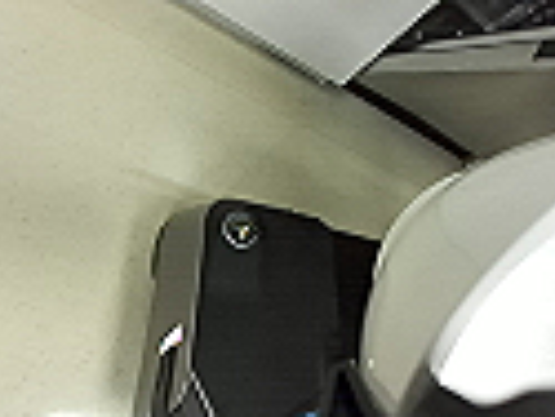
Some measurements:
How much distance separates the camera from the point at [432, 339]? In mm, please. approximately 195 millimetres
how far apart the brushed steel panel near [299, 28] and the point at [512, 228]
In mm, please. approximately 884 millimetres
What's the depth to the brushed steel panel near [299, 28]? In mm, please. approximately 952 millimetres
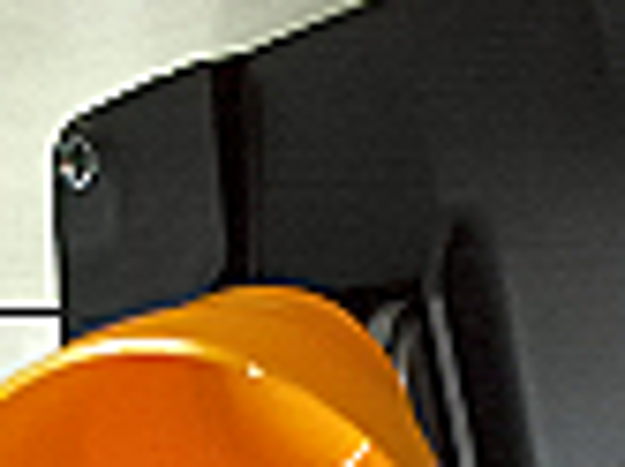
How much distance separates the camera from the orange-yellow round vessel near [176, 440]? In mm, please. approximately 164 millimetres
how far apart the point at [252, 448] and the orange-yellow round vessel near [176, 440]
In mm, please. approximately 20 millimetres
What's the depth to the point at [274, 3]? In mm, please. approximately 883 millimetres
